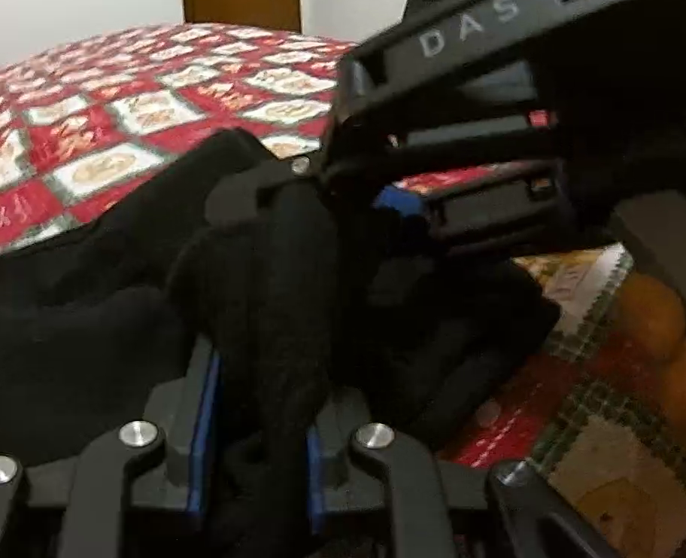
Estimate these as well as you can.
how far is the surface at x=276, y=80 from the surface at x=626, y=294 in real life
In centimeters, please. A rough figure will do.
about 51 centimeters
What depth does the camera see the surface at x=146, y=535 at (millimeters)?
about 65 millimeters
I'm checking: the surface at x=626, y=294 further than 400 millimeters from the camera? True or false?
false
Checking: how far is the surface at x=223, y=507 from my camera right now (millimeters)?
about 90 millimeters
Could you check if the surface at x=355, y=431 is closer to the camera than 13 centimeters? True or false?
true
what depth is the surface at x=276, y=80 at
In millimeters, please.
about 560 millimeters
